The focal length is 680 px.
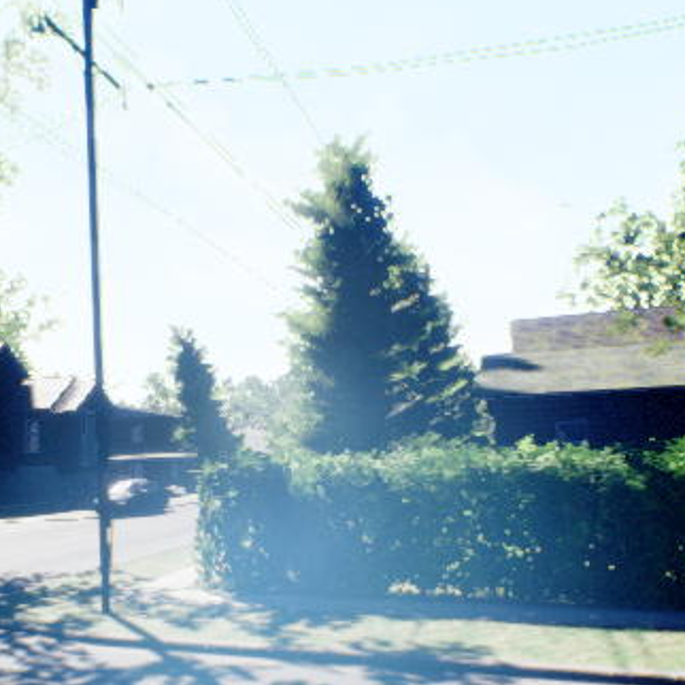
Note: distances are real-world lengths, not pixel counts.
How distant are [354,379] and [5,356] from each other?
105 ft

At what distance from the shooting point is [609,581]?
10457mm

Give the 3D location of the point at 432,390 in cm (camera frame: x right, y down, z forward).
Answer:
(334, 206, 2652)

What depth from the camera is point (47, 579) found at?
1356cm

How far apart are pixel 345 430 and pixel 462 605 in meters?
7.85

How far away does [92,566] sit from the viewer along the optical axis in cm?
1525

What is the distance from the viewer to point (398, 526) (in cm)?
1116

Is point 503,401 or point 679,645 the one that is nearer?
point 679,645

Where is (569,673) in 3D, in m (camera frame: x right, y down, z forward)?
(2.46, 3.63, 7.18)

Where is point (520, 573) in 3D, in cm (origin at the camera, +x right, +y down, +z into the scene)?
(276, 367, 1051)

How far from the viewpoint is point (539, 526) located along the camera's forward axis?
10762mm

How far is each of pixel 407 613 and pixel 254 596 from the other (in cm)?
284

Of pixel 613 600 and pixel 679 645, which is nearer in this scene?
pixel 679 645

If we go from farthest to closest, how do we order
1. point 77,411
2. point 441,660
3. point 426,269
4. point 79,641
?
1. point 77,411
2. point 426,269
3. point 79,641
4. point 441,660

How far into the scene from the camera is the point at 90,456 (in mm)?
44028

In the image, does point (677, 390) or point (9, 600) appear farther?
point (677, 390)

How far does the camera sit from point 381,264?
19.4 metres

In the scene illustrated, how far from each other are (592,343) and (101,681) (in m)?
44.1

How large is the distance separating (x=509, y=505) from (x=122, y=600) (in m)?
6.64

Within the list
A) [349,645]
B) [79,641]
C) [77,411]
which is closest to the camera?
[349,645]

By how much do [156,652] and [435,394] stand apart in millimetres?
20045

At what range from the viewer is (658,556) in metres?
10.2

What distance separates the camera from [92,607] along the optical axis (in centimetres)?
1028
